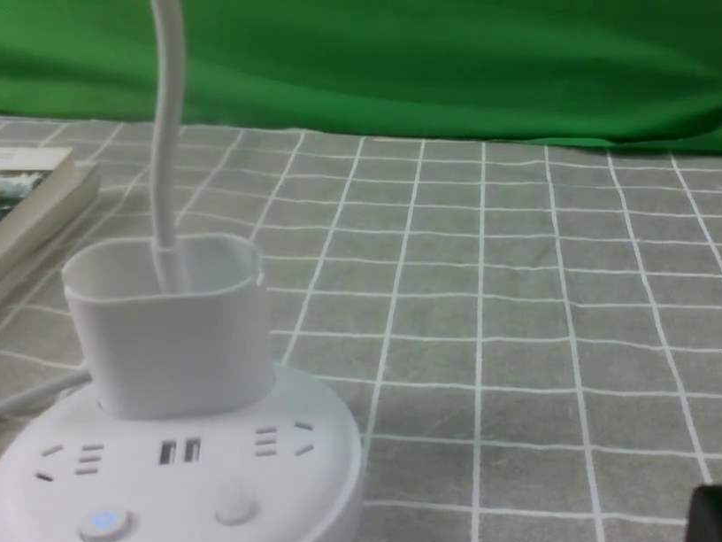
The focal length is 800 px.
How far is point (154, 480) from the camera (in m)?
0.287
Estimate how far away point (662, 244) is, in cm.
50.7
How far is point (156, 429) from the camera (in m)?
0.309
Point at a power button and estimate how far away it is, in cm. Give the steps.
Pixel: (106, 523)
Opposite edges: (80, 525), (130, 525)
Size in pixels = 130 - 80 = 50 px
Actual size ≈ 1.6 cm
Depth = focal length × actual size / size in pixels = 800 × 1.6 / 50 = 25.6 cm
